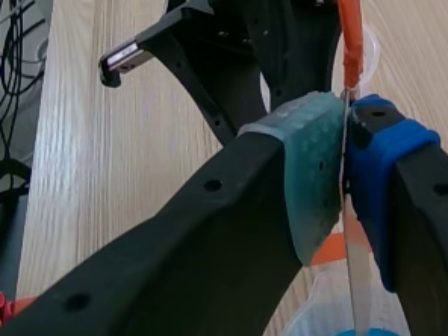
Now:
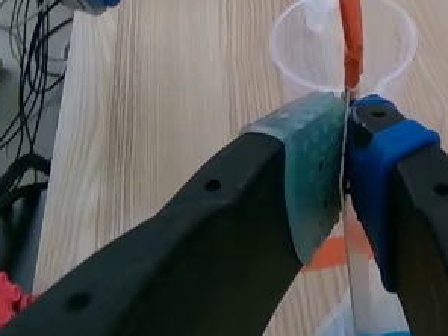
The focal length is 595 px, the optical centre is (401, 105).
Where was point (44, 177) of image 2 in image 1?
[21, 183]
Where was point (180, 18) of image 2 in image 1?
hidden
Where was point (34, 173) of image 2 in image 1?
[10, 178]
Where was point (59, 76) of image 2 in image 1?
[33, 78]
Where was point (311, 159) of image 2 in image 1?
on the gripper
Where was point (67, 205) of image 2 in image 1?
[47, 213]
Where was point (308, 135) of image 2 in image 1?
on the gripper
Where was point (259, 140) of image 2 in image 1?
on the gripper
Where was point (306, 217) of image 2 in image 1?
on the gripper
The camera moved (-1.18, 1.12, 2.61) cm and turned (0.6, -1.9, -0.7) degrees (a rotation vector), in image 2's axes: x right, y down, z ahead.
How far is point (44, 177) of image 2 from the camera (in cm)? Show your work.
Same point in image 1: (21, 183)
Lens distortion: too large to triangulate
Estimated depth ~ 80.6 cm
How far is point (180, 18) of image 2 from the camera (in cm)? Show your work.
Same point in image 1: hidden, so can't triangulate
Estimated depth ~ 51.3 cm
